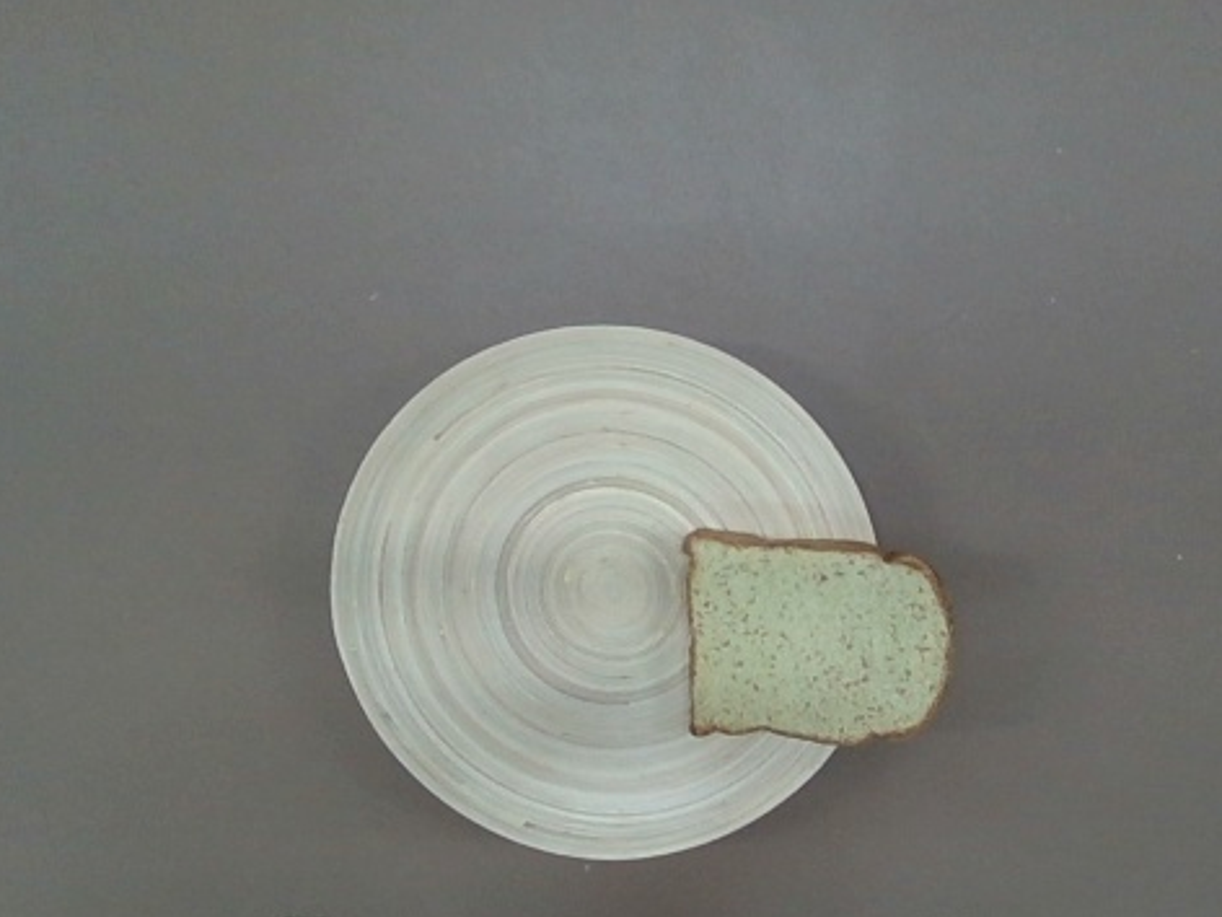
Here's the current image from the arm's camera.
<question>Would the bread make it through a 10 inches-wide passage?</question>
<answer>Yes.</answer>
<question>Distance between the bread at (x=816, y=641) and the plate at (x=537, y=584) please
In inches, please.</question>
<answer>6.3</answer>
